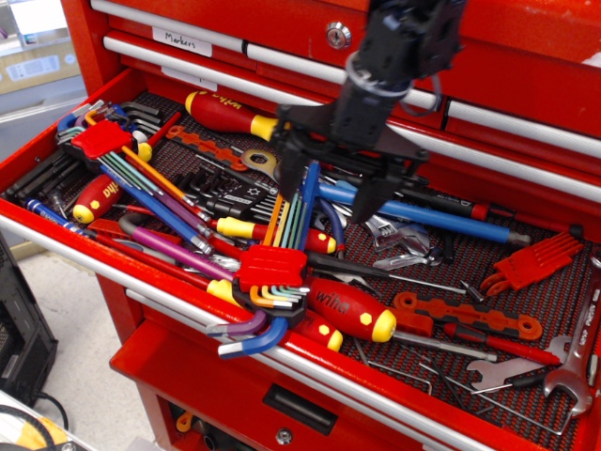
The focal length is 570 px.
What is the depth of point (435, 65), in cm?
31.2
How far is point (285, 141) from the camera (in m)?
0.36
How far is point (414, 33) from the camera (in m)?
0.29
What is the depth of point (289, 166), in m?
0.37
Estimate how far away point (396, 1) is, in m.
0.32
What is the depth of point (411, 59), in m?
0.31
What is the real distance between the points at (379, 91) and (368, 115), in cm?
2.4
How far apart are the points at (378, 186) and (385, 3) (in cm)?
11.1
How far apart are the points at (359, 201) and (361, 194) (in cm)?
0.5
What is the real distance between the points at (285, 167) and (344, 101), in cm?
5.9
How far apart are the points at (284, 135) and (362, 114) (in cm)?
5.6
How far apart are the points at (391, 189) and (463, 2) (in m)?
0.12
